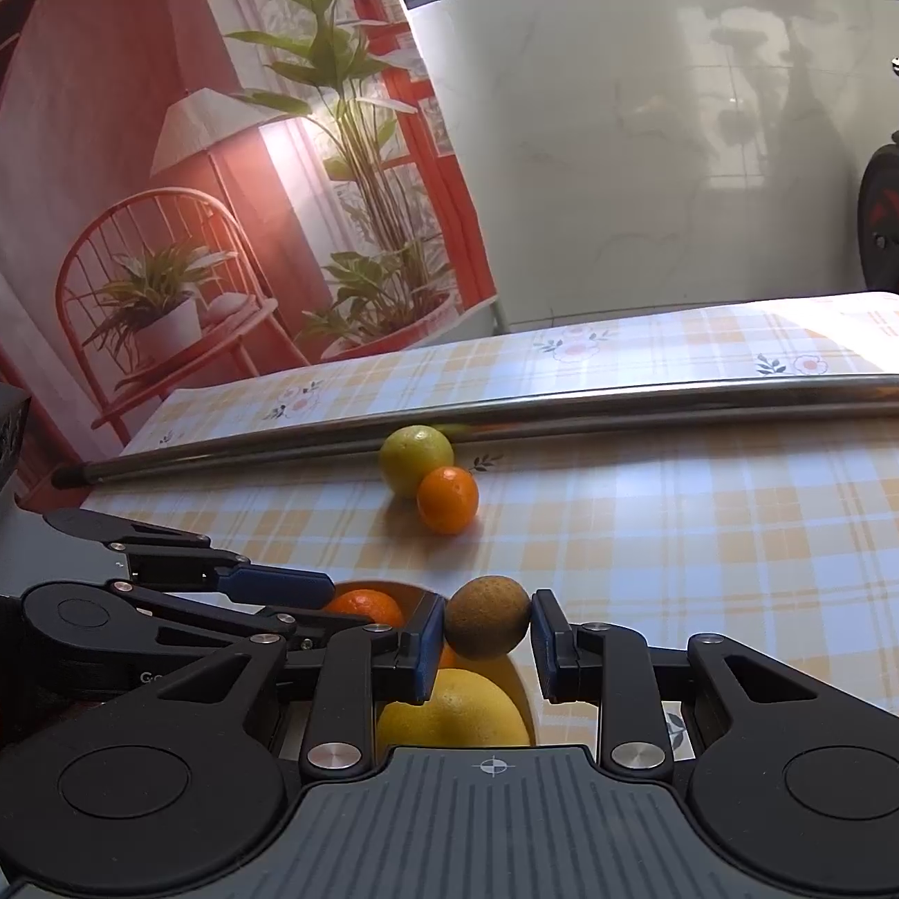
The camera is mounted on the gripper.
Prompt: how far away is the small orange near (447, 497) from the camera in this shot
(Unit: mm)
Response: 282 millimeters

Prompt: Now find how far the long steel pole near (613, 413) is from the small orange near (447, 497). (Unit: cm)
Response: 11.2 centimeters

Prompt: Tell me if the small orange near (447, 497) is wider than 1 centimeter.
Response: yep

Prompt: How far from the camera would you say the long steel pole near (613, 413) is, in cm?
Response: 30.6 centimeters

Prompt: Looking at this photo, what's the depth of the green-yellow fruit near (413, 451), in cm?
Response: 30.7 centimeters

